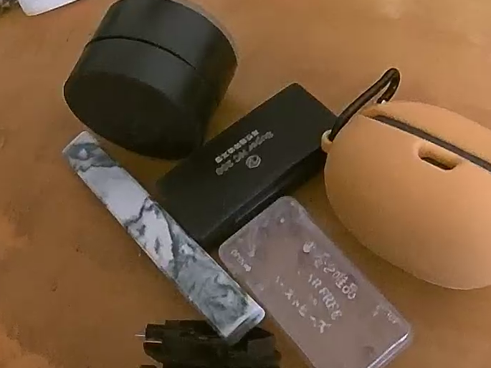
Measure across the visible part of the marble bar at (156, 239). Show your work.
Physical span ≈ 1.6 cm
Opposite edges: (144, 252), (175, 222)
Span in pixels = √((175 − 144)² + (252 − 222)²) = 43 px
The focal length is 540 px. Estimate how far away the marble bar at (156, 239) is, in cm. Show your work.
Distance from the camera = focal length × physical span / span in pixels = 540 × 1.6 / 43 = 20.1 cm
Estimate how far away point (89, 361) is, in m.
0.195
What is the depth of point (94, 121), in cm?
20.3
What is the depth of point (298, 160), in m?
0.187
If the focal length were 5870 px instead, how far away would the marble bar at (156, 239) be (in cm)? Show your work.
Distance from the camera = focal length × physical span / span in pixels = 5870 × 1.6 / 43 = 218.4 cm
